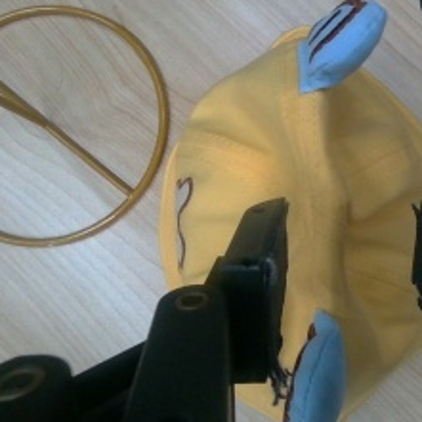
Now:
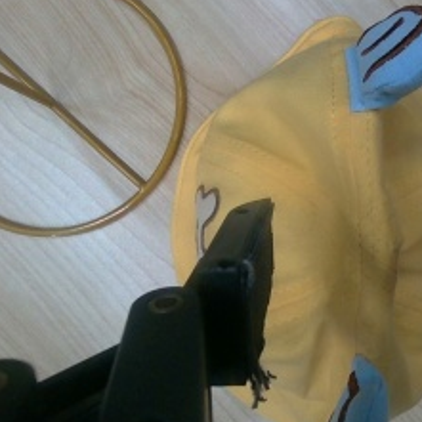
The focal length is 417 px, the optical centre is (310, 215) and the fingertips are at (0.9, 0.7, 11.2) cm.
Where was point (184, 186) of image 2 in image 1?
[168, 190]
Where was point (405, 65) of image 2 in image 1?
[341, 46]
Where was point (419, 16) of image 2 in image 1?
[353, 6]
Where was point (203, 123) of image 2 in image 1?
[183, 130]
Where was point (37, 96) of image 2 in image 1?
[30, 116]
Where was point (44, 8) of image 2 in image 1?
[37, 39]
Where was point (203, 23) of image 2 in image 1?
[181, 42]
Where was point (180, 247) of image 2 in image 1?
[166, 247]
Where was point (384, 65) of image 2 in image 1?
[323, 48]
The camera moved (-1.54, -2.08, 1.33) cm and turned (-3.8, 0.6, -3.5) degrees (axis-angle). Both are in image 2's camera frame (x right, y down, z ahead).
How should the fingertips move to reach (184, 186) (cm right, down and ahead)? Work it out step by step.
In image 1: (168, 190)
Lens distortion: small
With the camera's turn undone = (168, 190) rotated by (3.8, -0.6, 3.5) degrees = (165, 153)
Disparity in y = 153 - 186 = -33 px
Pixels from centre = 153 - 215 = -62 px
Depth = (focal length * move down - pixels from centre * move ahead) / disparity = (417 * (-2.08) - (-62) * 1.33) / (-33) = (-867.36 - (-82.46)) / (-33) = -784.9 / (-33) = 23.8 cm
Right of the camera = (x - centre x) * depth / focal length = (184 - 310) * 23.8 / 417 = -7.2 cm
Down from the camera = (y - centre y) * depth / focal length = (186 - 215) * 23.8 / 417 = -1.7 cm
Offset = (right, down, depth) - fingertips = (-7.2, -1.7, 23.8) - (0.9, 0.7, 11.2) = (-8.1, -2.4, 12.6) cm
If I closed now, would that point be between the fingertips? no
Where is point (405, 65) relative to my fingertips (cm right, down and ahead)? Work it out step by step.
In image 1: (341, 46)
Lens distortion: small
With the camera's turn undone = (341, 46) rotated by (3.8, -0.6, 3.5) degrees = (349, 15)
Disparity in x = 349 - 405 = -56 px
Pixels from centre = 349 - 310 = 39 px
Depth = (focal length * move right - pixels from centre * move ahead) / disparity = (417 * (-1.54) - 39 * 1.33) / (-56) = (-642.18 - 51.87) / (-56) = -694.05 / (-56) = 12.4 cm
Right of the camera = (x - centre x) * depth / focal length = (405 - 310) * 12.4 / 417 = 2.8 cm
Down from the camera = (y - centre y) * depth / focal length = (65 - 215) * 12.4 / 417 = -4.5 cm
Offset = (right, down, depth) - fingertips = (2.8, -4.5, 12.4) - (0.9, 0.7, 11.2) = (1.9, -5.2, 1.2) cm
If I closed now, would that point be between the fingertips? no
